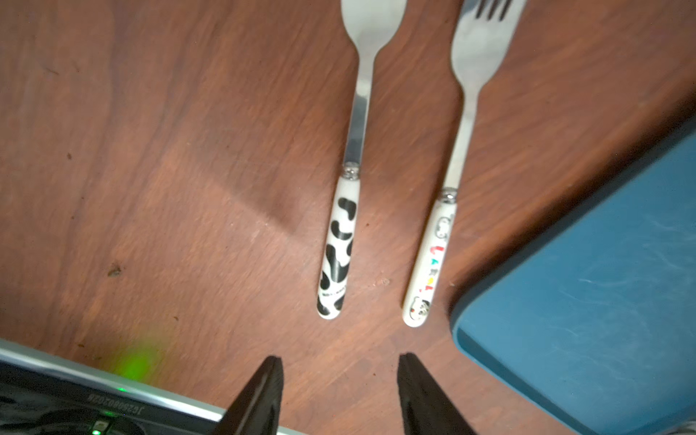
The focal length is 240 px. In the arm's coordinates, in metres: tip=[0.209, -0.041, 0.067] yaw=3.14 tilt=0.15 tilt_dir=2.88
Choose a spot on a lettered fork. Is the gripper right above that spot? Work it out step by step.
Lettered fork: pixel (433, 256)
Where the gripper would land: (333, 281)
Error right in the image ≈ 0.053 m
Error up in the image ≈ 0.011 m
Image right, in the arm's axes = (cos(yaw), sin(yaw)) = (cos(3.14), sin(3.14)) = (-1.000, 0.002)
Image up, in the arm's axes = (-sin(yaw), cos(yaw)) = (-0.002, -1.000)
Move = error right × image right + error up × image up = 0.053 × (-1.000, 0.002) + 0.011 × (-0.002, -1.000) = (-0.053, -0.011) m
New position = tip + move = (0.209, -0.041) + (-0.053, -0.011) = (0.156, -0.052) m
Length of the move = √((-0.053)² + (-0.011)²) = 0.054 m
Lined up (within 0.02 m)? 0.054 ≥ 0.02, so no
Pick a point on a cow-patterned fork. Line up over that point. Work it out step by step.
Cow-patterned fork: pixel (339, 248)
Where the gripper would land: (333, 281)
Error right in the image ≈ 0.003 m
Error up in the image ≈ 0.020 m
Image right, in the arm's axes = (cos(yaw), sin(yaw)) = (cos(3.14), sin(3.14)) = (-1.000, 0.002)
Image up, in the arm's axes = (-sin(yaw), cos(yaw)) = (-0.002, -1.000)
Move = error right × image right + error up × image up = 0.003 × (-1.000, 0.002) + 0.020 × (-0.002, -1.000) = (-0.003, -0.020) m
New position = tip + move = (0.209, -0.041) + (-0.003, -0.020) = (0.206, -0.061) m
Length of the move = √((-0.003)² + (-0.020)²) = 0.02022 m
Already lined up (within 0.02 m)? 0.02022 ≥ 0.02, so no
